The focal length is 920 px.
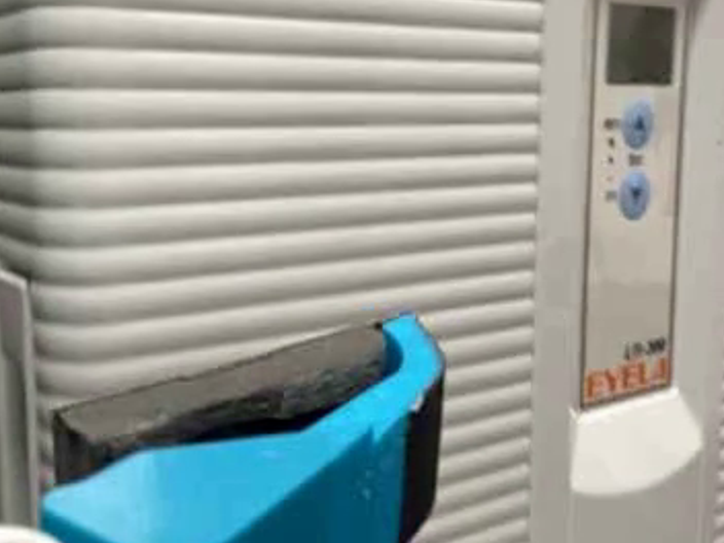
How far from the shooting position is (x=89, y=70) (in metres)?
0.154

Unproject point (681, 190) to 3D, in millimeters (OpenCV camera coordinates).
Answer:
(86, -22, 260)

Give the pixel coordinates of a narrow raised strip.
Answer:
[13,402]

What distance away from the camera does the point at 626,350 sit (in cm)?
25.6

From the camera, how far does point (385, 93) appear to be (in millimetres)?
191

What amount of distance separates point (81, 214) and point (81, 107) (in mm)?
18

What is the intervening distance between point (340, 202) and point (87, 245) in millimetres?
53

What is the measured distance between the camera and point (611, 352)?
0.252 m

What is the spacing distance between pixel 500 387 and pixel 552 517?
0.139ft

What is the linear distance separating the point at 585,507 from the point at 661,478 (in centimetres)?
3.1

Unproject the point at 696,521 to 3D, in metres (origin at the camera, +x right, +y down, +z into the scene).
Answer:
(0.095, 0.072, 0.282)

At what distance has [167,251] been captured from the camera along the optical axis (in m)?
0.165

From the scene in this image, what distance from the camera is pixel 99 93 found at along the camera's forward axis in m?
0.155

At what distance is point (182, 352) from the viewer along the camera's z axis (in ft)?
0.557

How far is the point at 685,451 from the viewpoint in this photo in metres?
0.275

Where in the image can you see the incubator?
(284,155)
